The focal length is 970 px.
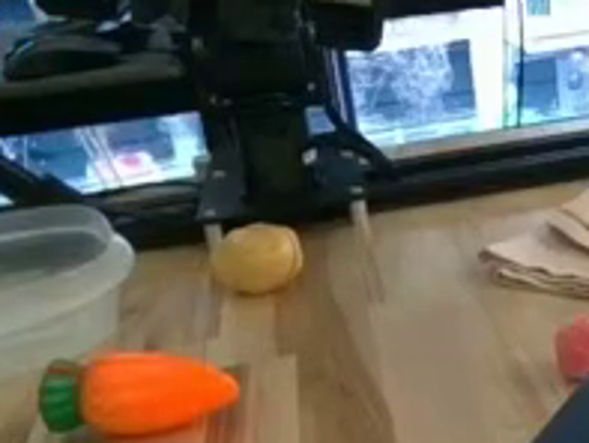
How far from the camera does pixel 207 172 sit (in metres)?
0.792

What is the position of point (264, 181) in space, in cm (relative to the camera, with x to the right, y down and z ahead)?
(-1.8, -3.0, 74.9)

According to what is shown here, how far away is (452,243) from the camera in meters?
0.657

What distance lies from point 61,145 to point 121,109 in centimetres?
9.4

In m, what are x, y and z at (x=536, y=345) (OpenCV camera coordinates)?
(0.126, 0.065, 0.495)

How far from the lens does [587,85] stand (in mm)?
3452

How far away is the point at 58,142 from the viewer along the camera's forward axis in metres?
1.247

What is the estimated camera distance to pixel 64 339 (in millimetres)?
609

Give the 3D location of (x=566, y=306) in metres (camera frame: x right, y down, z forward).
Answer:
(0.152, 0.048, 0.532)

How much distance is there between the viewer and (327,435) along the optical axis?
455mm

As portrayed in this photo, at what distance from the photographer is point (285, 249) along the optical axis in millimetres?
634

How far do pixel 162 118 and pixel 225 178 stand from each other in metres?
0.457

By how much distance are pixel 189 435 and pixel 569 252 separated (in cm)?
25.2

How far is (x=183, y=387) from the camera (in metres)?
0.478

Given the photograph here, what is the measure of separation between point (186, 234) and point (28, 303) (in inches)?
6.45

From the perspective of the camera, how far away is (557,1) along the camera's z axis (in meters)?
3.411

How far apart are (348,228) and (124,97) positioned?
1.818 feet
